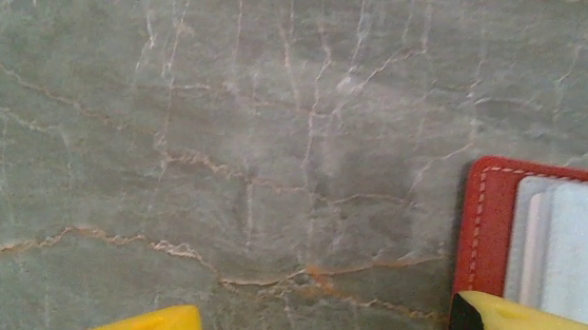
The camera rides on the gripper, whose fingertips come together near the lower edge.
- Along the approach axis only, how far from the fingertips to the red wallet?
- Approx. 1.3 inches
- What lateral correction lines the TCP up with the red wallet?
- Right by 1.8 inches
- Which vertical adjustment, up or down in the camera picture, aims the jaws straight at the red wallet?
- Up
